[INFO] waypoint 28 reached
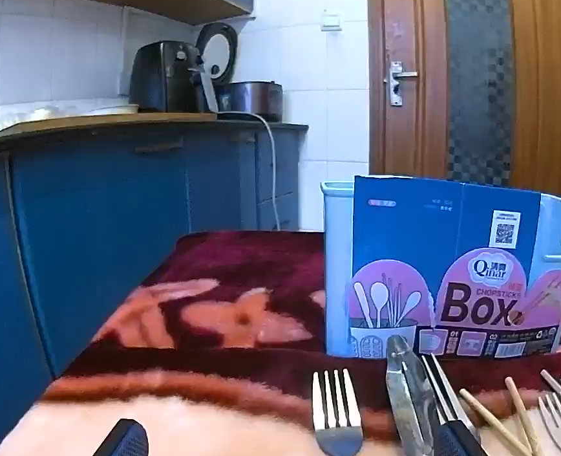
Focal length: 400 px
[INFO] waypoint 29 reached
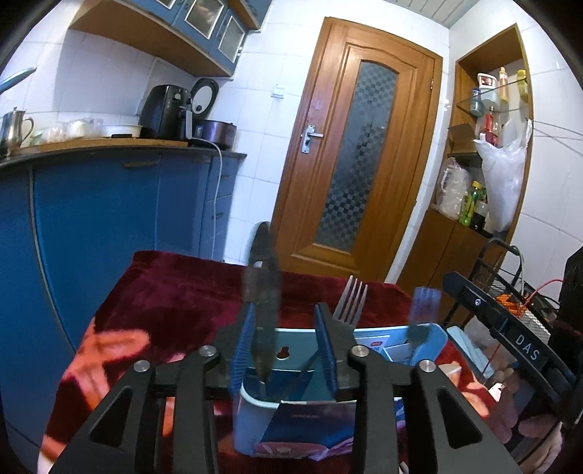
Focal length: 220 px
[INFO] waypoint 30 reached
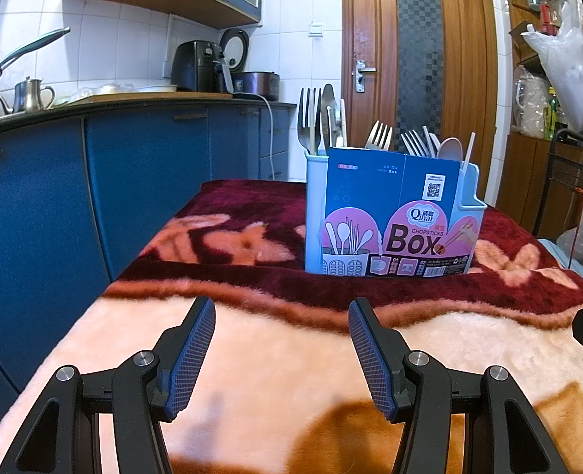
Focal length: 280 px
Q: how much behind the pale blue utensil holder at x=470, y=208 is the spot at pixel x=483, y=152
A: approx. 0.996 metres
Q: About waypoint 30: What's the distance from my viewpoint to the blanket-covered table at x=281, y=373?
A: approx. 0.161 metres
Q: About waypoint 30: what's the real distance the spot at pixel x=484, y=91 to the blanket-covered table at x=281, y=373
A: approx. 1.627 metres
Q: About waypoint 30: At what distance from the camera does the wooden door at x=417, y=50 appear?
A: approx. 1.145 metres
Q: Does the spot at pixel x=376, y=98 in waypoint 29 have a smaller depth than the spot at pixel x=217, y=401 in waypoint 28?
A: no
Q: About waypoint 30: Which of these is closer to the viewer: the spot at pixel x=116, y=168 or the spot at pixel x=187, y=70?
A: the spot at pixel x=116, y=168
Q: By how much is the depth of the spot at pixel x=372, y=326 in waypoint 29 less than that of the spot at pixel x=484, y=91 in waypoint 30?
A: 0.760 metres
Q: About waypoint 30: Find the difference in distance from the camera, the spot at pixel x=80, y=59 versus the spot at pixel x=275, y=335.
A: approx. 0.518 metres
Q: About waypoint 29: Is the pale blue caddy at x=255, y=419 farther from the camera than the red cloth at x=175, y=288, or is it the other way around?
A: the red cloth
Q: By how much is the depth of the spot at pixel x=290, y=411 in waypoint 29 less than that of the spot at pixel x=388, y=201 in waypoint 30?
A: 0.143 metres
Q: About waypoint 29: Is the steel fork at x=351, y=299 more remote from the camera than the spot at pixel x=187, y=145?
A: no
